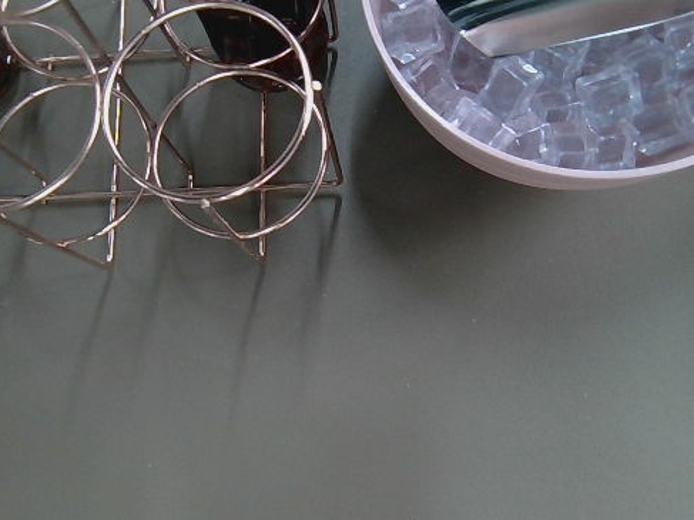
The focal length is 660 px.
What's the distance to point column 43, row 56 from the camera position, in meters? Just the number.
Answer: 0.410
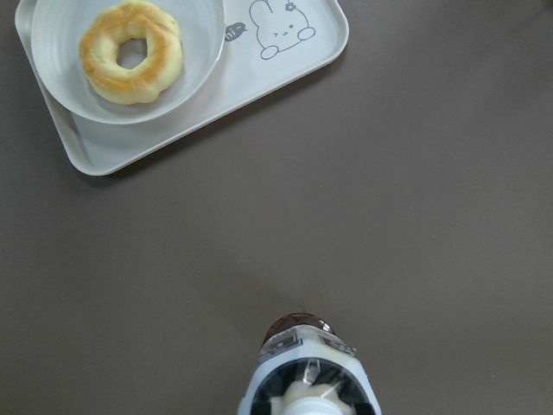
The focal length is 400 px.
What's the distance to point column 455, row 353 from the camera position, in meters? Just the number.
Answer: 0.358
